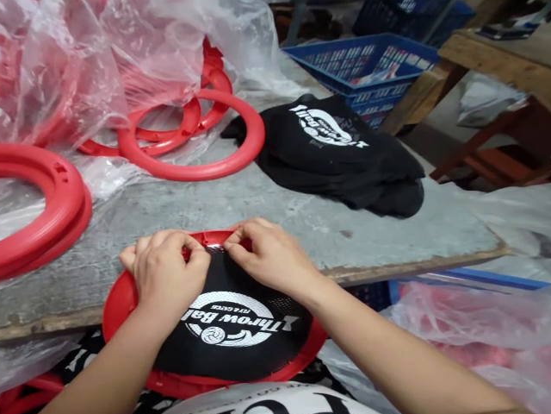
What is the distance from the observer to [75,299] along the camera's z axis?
29.2 cm

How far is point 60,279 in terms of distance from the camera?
1.006ft

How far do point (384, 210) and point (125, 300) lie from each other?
17.29 inches

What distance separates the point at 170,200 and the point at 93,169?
16.6cm

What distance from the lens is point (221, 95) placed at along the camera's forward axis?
1.997 feet

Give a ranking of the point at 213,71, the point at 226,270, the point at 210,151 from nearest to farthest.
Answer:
the point at 226,270 → the point at 210,151 → the point at 213,71

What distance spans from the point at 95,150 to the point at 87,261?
0.319 m

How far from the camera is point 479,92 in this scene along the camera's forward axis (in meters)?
2.262

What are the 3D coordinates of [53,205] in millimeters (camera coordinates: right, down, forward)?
(-295, -8, 311)

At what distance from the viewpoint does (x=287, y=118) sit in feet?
1.865

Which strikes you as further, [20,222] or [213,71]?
[213,71]

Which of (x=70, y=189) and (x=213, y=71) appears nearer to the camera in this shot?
(x=70, y=189)

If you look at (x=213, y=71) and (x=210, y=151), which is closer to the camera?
(x=210, y=151)

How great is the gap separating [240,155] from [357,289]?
2.155 feet

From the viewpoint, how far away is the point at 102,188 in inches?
17.27

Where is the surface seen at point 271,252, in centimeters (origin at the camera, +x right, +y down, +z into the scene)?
(-0.5, 6.2, 28.1)

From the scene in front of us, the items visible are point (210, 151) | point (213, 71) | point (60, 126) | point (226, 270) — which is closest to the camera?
point (226, 270)

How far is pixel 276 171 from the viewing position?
0.529 metres

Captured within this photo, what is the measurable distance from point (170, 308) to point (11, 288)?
267 mm

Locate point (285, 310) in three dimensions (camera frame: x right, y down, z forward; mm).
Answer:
(15, 177, 345)

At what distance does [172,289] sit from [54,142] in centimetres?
41.5

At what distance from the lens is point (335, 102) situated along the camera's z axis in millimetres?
628

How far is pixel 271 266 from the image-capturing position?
27.7cm
